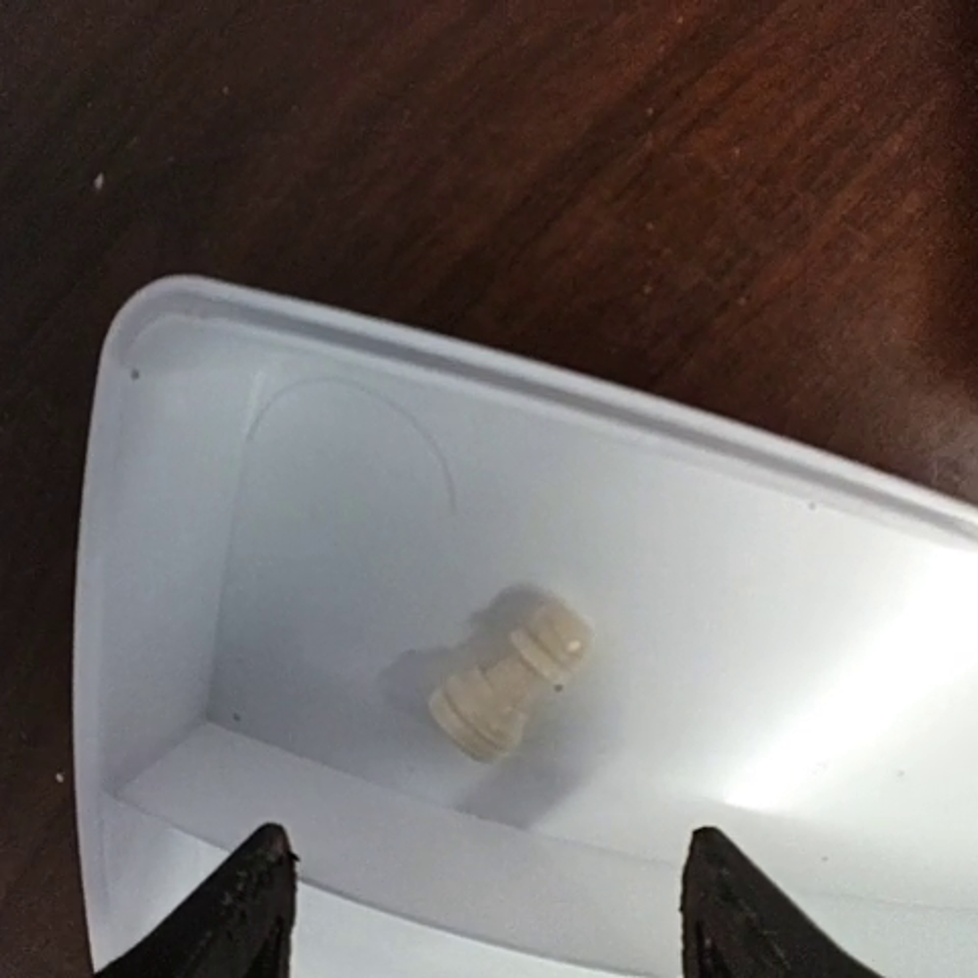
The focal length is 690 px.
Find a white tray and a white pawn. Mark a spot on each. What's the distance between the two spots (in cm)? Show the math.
White tray: pixel (852, 671), depth ≈ 10.9 cm
White pawn: pixel (479, 708), depth ≈ 11.2 cm
Gap across the image ≈ 6.7 cm
Depth gap = 11.2 - 10.9 = 0.3 cm
Total distance = √(gap across the image² + depth gap²) = √(6.7² + 0.3²) = 6.7 cm
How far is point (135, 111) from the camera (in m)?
0.114
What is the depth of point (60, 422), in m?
0.128
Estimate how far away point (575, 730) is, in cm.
11.8
